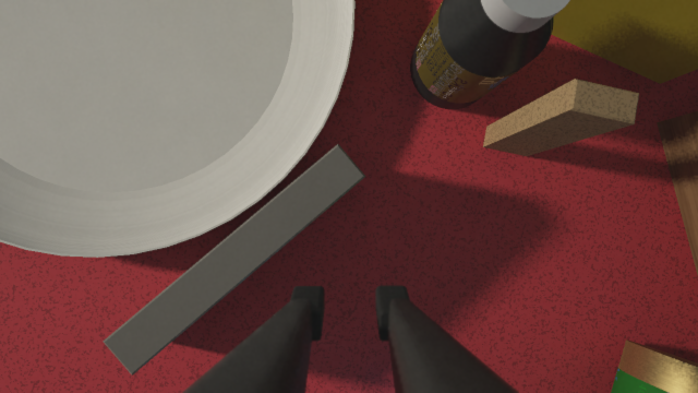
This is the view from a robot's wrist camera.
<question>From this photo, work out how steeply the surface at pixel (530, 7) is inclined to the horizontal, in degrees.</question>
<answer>0</answer>
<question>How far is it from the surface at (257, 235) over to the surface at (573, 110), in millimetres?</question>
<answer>134</answer>
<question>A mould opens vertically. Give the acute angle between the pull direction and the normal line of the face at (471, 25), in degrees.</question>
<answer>63</answer>
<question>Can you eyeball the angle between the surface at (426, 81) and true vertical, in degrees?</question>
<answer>0</answer>
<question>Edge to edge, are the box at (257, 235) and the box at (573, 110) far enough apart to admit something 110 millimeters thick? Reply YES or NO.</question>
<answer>NO</answer>
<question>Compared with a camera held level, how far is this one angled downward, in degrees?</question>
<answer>85</answer>
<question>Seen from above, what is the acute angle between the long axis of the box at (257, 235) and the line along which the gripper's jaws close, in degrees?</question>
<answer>40</answer>
